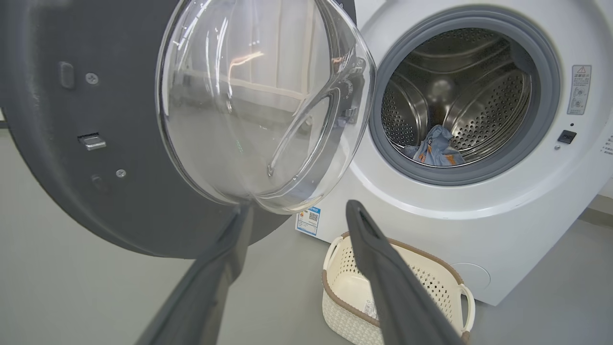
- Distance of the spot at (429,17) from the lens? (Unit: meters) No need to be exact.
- 0.38 m from the camera.
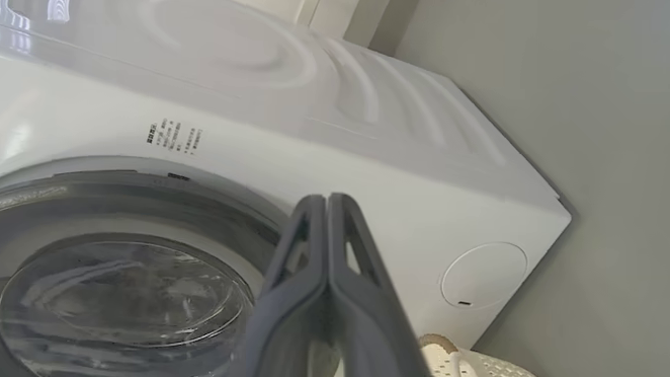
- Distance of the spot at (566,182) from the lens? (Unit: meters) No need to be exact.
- 0.61 m from the camera.
